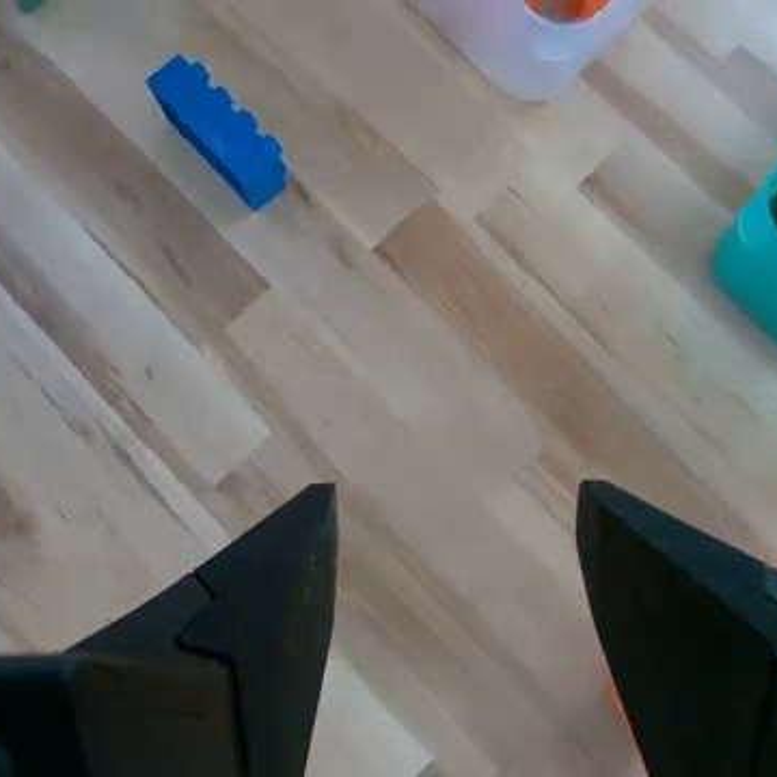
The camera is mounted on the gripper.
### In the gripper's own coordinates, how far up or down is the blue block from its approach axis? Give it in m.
0.057 m up in the wrist view.

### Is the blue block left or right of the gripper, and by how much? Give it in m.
For the blue block: 0.089 m to the left.

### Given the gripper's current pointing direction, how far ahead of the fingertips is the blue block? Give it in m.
0.220 m or so.

